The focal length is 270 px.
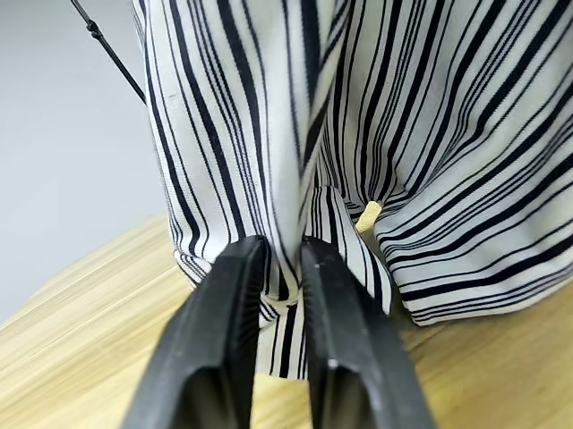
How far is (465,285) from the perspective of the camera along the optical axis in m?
0.111

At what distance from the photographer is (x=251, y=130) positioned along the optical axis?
0.286 ft

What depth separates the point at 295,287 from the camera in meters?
0.099

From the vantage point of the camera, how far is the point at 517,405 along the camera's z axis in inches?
3.23

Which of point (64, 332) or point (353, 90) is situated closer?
point (353, 90)

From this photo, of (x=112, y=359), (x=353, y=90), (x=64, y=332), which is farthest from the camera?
(x=64, y=332)

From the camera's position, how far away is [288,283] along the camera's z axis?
0.098 metres

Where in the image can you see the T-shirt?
(269,134)

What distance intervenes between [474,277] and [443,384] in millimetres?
43

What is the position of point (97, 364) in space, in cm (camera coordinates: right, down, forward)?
(-17.4, 12.3, 24.7)

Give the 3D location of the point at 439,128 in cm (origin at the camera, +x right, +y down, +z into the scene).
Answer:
(6.0, -4.1, 10.9)

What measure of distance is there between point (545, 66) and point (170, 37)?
11.3cm

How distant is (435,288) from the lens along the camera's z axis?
117mm

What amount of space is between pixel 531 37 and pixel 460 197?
53mm

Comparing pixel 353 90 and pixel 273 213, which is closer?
pixel 273 213

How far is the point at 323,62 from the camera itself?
70 millimetres

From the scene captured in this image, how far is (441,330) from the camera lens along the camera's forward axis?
0.376 feet

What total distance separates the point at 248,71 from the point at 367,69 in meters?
0.053
